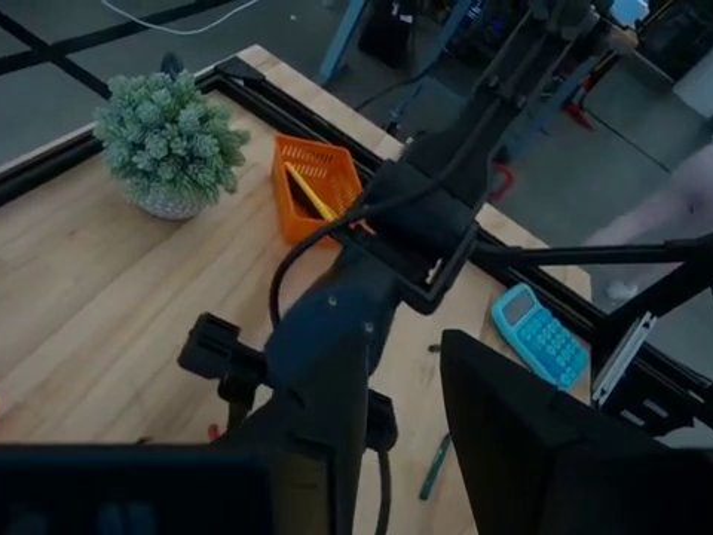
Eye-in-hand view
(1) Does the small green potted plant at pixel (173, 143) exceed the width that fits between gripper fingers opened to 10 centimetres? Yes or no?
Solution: yes
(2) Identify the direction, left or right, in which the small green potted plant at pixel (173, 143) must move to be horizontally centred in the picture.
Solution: right
